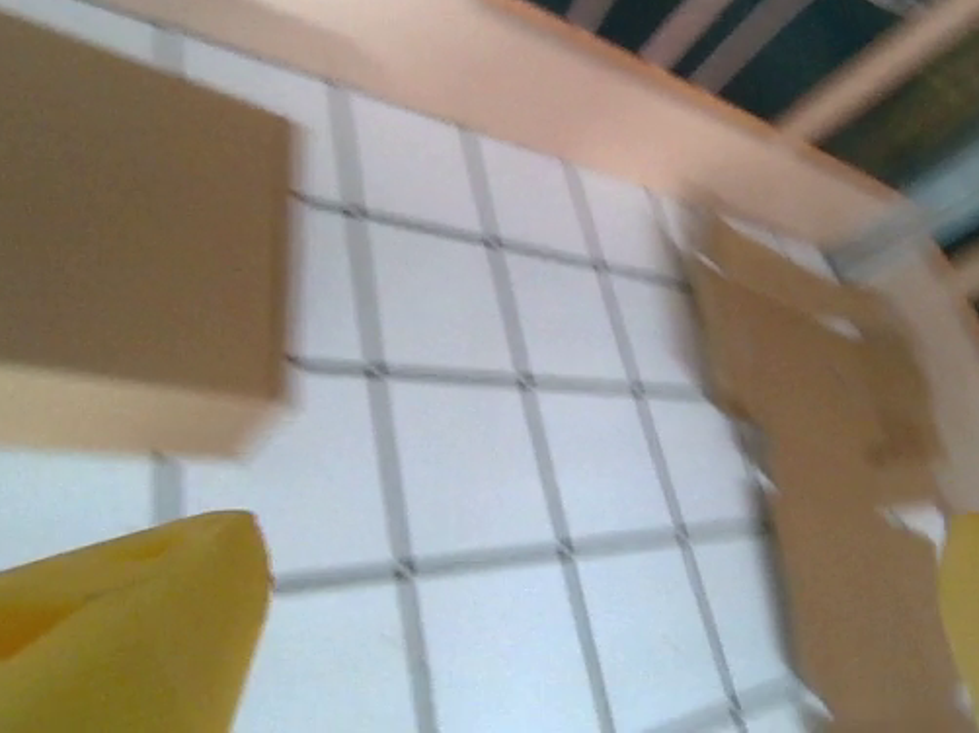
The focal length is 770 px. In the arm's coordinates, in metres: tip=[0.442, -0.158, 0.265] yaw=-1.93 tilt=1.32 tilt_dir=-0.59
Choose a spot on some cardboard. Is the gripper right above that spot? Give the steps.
Cardboard: at (131, 188)
Where the gripper would land: below the image
Gap right in the image ≈ -0.070 m
Gap up in the image ≈ 0.192 m
Image right, in the arm's axes = (cos(yaw), sin(yaw)) = (cos(-1.93), sin(-1.93)) = (-0.352, -0.936)
Image up, in the arm's axes = (-sin(yaw), cos(yaw)) = (0.936, -0.352)
Move = gap right × image right + gap up × image up = -0.070 × (-0.352, -0.936) + 0.192 × (0.936, -0.352) = (0.204, -0.002) m
New position = tip + move = (0.442, -0.158) + (0.204, -0.002) = (0.646, -0.160) m
Length of the move = √(0.204² + (-0.002)²) = 0.204 m
Lined up (within 0.02 m)? 0.204 ≥ 0.02, so no
